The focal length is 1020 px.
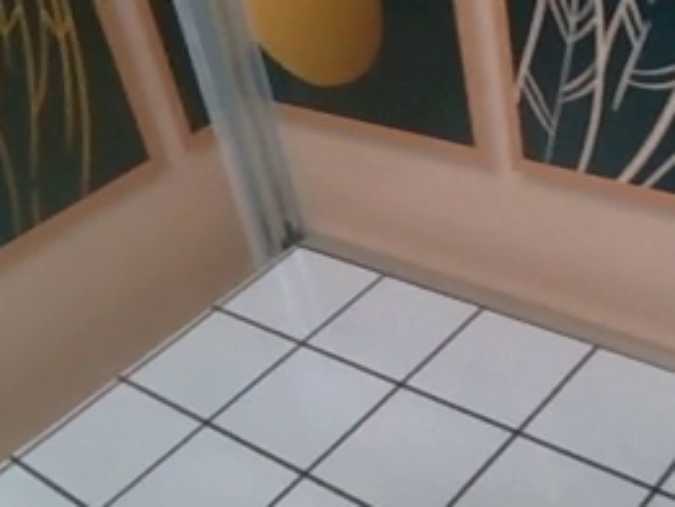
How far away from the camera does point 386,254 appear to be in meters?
0.87

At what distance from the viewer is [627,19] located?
60.1 cm

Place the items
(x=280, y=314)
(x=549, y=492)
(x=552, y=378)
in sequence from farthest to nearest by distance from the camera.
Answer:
(x=280, y=314) → (x=552, y=378) → (x=549, y=492)

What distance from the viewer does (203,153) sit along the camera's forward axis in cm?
89.4

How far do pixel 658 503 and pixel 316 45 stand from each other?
0.43m

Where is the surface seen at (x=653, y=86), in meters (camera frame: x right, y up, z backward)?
(0.190, 0.100, -0.612)

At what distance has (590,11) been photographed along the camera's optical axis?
617 millimetres

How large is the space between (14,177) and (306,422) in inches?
11.21

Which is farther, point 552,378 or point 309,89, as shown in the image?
point 309,89

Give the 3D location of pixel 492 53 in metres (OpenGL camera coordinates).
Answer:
(0.104, 0.133, -0.688)

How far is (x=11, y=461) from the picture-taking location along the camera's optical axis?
0.74 m

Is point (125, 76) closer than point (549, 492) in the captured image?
No

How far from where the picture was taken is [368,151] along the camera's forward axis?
0.83m

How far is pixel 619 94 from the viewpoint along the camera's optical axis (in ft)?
2.08

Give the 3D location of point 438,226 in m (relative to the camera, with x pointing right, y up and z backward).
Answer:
(0.081, 0.021, -0.818)

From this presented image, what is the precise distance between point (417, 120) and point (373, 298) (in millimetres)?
144

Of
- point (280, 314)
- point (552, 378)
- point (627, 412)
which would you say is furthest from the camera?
point (280, 314)

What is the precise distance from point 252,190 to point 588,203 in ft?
1.10

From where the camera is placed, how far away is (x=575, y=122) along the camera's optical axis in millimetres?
669

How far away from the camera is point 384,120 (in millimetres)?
800

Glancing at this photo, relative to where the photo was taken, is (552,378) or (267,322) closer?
(552,378)

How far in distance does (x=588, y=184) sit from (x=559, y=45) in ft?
0.32

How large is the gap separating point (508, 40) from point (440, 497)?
0.30m
